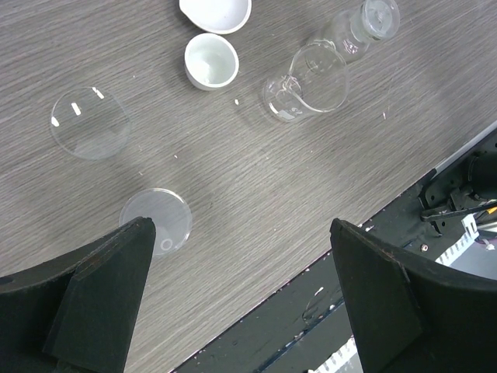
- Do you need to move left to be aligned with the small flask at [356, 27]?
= No.
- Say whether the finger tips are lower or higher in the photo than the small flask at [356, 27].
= Lower.
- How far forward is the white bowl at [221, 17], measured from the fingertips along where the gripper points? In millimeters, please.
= 219
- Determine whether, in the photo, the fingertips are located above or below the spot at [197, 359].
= Above.
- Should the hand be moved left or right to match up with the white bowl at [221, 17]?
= left
